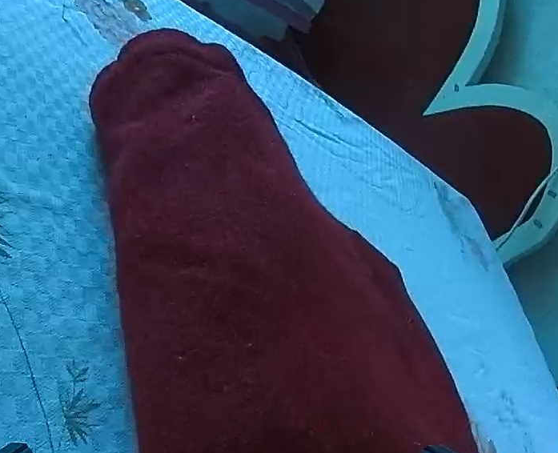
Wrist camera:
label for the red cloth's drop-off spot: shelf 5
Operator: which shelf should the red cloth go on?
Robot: it should go on shelf 5.
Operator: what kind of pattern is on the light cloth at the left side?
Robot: it has a faint checkered weave with some leafy plant prints on it.
Operator: Check the photo: how much farther is the point at (269, 19) than the point at (165, 337) in meters? Digits only.
Robot: 1.177
Operator: Camera-to-point at (468, 97) range in meters? Digits only.
Robot: 1.282
Operator: From the point at (397, 18), how far is the red garment at (252, 314) in meters? Digits only.
Robot: 1.403
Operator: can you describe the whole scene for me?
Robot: a folded dark red cloth item lies across a pale bluish surface covered with a patterned cloth. past the edge, at the upper right, there's a dark red area with a curvy pale border. the whole view has a cool blue tint.
Operator: Depth-wise, the red garment at (252, 314) or the point at (397, 18): which comes first?
Robot: red garment
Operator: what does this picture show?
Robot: a piece of dark red fabric is lying on a light blue patterned cloth.
